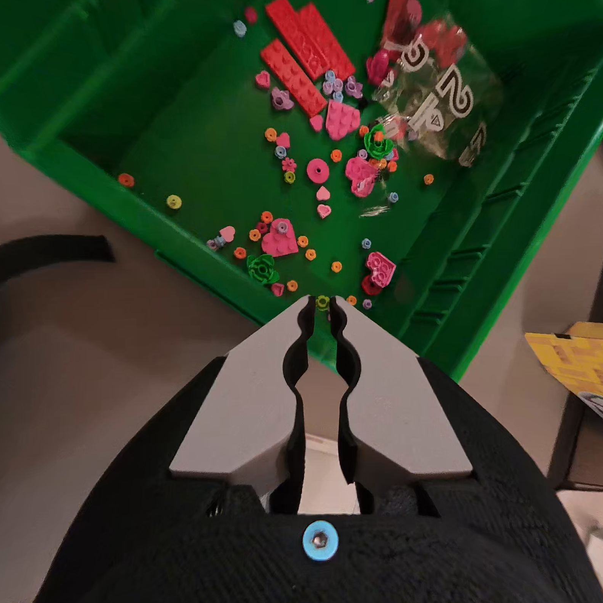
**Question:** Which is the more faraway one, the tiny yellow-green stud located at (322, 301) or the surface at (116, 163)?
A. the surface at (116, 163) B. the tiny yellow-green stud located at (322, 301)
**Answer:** A.

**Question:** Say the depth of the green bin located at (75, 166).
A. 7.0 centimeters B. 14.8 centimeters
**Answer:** B.

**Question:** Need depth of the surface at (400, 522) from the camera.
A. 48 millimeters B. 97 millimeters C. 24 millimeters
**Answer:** A.

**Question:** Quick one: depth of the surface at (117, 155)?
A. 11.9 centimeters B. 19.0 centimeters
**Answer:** B.

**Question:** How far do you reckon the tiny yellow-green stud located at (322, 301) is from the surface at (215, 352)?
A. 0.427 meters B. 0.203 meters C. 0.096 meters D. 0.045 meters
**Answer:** C.

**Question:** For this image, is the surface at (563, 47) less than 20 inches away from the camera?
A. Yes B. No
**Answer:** A.

